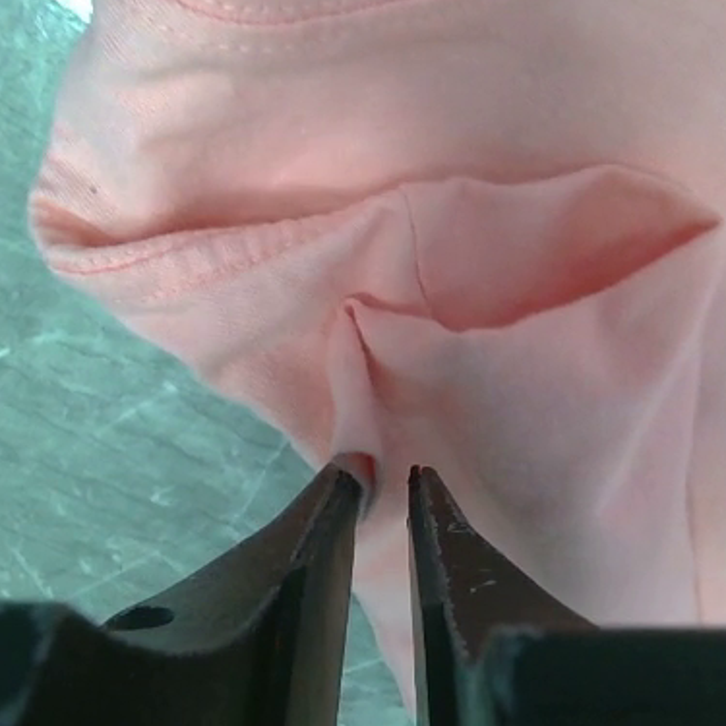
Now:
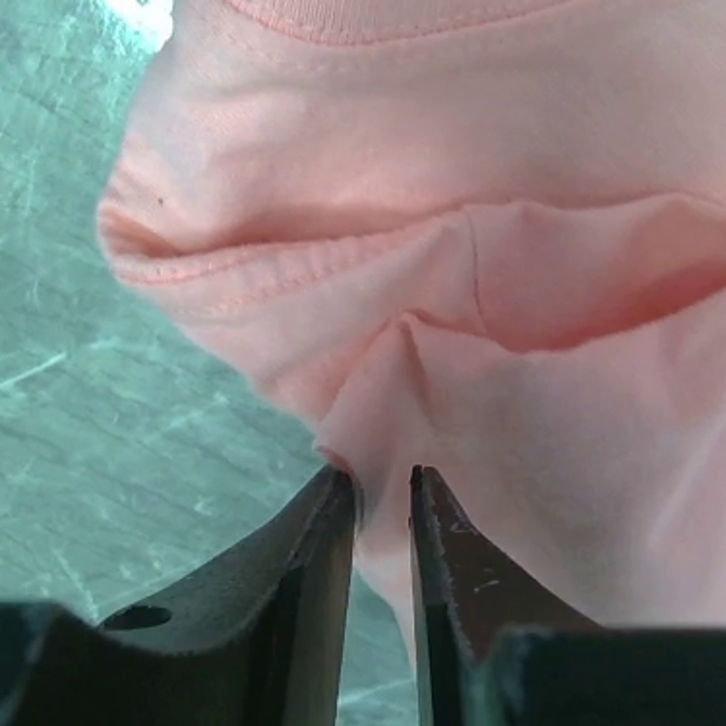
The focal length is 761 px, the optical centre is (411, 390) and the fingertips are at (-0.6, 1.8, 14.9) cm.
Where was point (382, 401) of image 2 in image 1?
[332, 386]
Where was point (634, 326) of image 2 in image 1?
[572, 300]
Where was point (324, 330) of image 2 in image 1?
[265, 315]
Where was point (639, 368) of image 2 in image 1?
[579, 342]
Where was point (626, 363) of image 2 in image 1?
[565, 336]
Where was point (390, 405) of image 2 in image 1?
[340, 390]
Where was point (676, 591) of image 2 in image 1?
[628, 560]
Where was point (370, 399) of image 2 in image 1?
[319, 384]
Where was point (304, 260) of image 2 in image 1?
[241, 244]
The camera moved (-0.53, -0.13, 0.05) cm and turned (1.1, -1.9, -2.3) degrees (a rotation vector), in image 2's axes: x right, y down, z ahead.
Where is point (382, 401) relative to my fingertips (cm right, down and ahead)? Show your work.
Same point in image 1: (332, 386)
Lens distortion: small
Corrected for the turn = (332, 386) rotated by (-1.1, 1.9, 2.3) degrees = (357, 398)
Shift in x = 357 − 382 = -25 px
Pixels from centre = 357 − 411 = -54 px
Depth = (focal length × move right − pixels from centre × move ahead) / shift = (761 × (-0.53) − (-54) × 0.05) / (-25) = (-403.33 − (-2.7)) / (-25) = -400.63 / (-25) = 16.0 cm
Right of the camera = (x − centre x) × depth / focal length = (382 − 411) × 16.0 / 761 = -0.6 cm
Down from the camera = (y − centre y) × depth / focal length = (401 − 390) × 16.0 / 761 = 0.2 cm
From the fingertips = (right, down, depth) − fingertips = (-0.6, 0.2, 16.0) − (-0.6, 1.8, 14.9) = (0.0, -1.6, 1.1) cm
Is that point where the fingertips would close? no
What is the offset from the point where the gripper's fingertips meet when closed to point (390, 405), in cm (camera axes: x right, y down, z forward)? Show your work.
Same point in image 1: (340, 390)
Lens distortion: small
Corrected for the turn = (340, 390) rotated by (-1.1, 1.9, 2.3) degrees = (365, 402)
Shift in x = 365 − 390 = -25 px
Pixels from centre = 365 − 411 = -46 px
Depth = (focal length × move right − pixels from centre × move ahead) / shift = (761 × (-0.53) − (-46) × 0.05) / (-25) = (-403.33 − (-2.3)) / (-25) = -401.03 / (-25) = 16.0 cm
Right of the camera = (x − centre x) × depth / focal length = (390 − 411) × 16.0 / 761 = -0.4 cm
Down from the camera = (y − centre y) × depth / focal length = (405 − 390) × 16.0 / 761 = 0.3 cm
From the fingertips = (right, down, depth) − fingertips = (-0.4, 0.3, 16.0) − (-0.6, 1.8, 14.9) = (0.2, -1.5, 1.1) cm
Is that point where the fingertips would close? no
